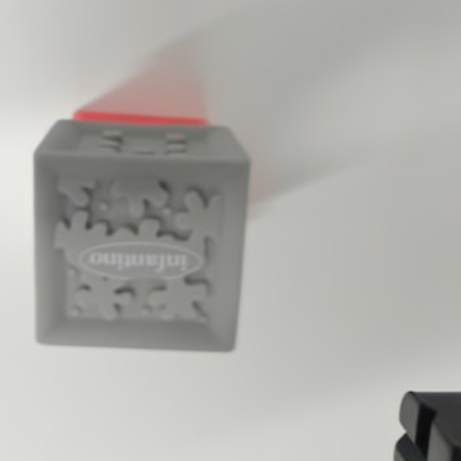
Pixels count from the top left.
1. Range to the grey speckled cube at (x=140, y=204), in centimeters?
Around 17.3 centimeters.
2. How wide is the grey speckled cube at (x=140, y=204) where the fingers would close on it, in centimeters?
Probably around 5.4 centimeters.
